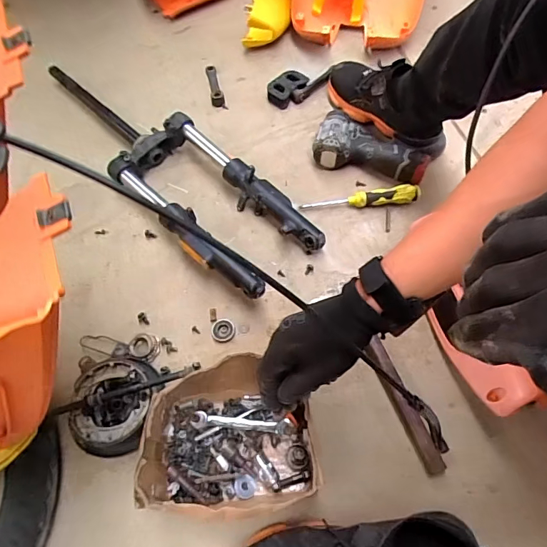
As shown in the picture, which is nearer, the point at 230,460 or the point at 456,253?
the point at 456,253

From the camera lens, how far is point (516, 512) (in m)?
0.51

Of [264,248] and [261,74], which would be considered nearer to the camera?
[264,248]

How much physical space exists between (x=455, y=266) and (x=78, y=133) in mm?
803

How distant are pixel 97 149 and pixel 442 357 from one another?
72.6 centimetres

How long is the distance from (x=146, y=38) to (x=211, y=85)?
272 mm

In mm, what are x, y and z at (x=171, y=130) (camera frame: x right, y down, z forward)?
(-183, -257, 739)

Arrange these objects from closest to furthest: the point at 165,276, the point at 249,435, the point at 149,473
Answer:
1. the point at 149,473
2. the point at 249,435
3. the point at 165,276

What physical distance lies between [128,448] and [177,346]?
15.1cm

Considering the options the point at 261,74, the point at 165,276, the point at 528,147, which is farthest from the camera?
the point at 261,74

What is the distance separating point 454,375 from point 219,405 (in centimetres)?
33.0

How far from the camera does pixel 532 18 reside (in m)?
0.33

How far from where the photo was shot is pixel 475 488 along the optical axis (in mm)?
513

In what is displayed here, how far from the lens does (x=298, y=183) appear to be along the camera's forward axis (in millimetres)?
749

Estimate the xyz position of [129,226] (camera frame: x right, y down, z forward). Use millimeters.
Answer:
(-252, -82, 720)

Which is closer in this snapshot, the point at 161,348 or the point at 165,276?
the point at 161,348

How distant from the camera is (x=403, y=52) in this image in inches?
36.76

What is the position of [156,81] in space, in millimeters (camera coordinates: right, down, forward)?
(-261, -428, 914)

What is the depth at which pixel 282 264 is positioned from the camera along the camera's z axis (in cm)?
66.5

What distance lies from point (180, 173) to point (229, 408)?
445 mm

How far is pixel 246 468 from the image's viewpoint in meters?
0.52

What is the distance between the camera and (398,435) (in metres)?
0.55

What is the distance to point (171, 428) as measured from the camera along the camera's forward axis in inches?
21.48
